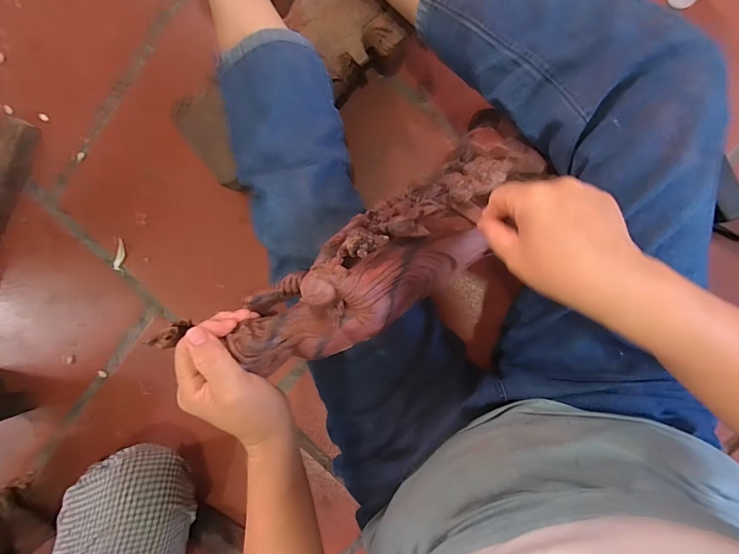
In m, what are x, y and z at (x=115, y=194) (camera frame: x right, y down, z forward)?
(-0.412, -0.133, 0.642)

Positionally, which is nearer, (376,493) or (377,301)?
(377,301)

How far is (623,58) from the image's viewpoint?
0.287 meters

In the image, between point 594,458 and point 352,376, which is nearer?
point 594,458

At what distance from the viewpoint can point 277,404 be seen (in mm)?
306

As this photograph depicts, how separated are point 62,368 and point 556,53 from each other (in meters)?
0.868

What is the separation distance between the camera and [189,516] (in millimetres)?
560

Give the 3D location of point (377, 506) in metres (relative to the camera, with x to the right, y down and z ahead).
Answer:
(0.009, 0.229, 0.373)

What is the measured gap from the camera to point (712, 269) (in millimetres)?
489

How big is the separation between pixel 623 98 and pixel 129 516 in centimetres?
72.2

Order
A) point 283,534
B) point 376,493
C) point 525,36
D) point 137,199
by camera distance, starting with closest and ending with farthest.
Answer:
point 283,534 → point 525,36 → point 376,493 → point 137,199

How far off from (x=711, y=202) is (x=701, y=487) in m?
0.226

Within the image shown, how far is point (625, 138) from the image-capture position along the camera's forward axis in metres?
0.297

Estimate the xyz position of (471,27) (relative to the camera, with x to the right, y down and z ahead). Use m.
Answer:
(0.096, -0.232, 0.354)

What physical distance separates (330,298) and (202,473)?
582 mm

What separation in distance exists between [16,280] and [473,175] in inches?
31.39

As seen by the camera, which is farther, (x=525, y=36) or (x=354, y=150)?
(x=354, y=150)

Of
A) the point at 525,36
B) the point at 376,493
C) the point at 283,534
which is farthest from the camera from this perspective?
the point at 376,493

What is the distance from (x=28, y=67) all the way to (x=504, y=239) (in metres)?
0.821

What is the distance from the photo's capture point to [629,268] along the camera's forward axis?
8.60 inches

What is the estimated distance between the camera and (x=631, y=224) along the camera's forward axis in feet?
0.984

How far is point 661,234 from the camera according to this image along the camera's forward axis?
296 mm

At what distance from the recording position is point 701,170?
11.24 inches
